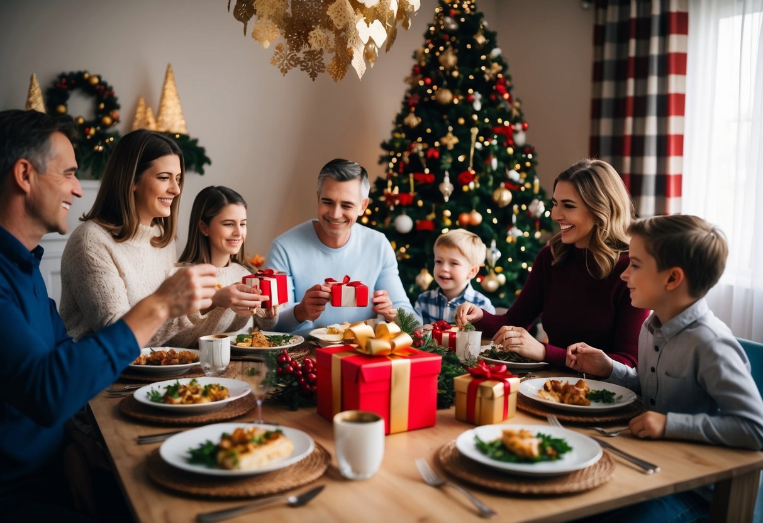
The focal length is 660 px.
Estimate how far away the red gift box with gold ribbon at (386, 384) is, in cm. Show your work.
Endpoints: (316, 370), (441, 370)
Real size ≈ 29.6 cm
Apparent size = 441 - 316 = 125 px
Distance from the camera = focal length · real size / apparent size = 660 · 29.6 / 125 = 156.3 cm
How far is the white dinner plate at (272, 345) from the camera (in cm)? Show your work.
Endpoints: (230, 342), (303, 342)
Real size ≈ 24.1 cm
Apparent size = 303 - 230 = 73 px
Distance from the camera = focal length · real size / apparent size = 660 · 24.1 / 73 = 217.9 cm
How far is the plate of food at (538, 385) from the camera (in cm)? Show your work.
Endpoints: (519, 385), (634, 401)
Real size ≈ 30.3 cm
Apparent size = √((634 - 519)² + (401 - 385)²) = 116 px
Distance from the camera = focal length · real size / apparent size = 660 · 30.3 / 116 = 172.4 cm
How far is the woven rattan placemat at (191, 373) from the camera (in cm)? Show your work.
Endpoints: (120, 375), (239, 371)
Real size ≈ 34.8 cm
Apparent size = √((239 - 120)² + (375 - 371)²) = 119 px
Distance from the camera = focal length · real size / apparent size = 660 · 34.8 / 119 = 193.0 cm
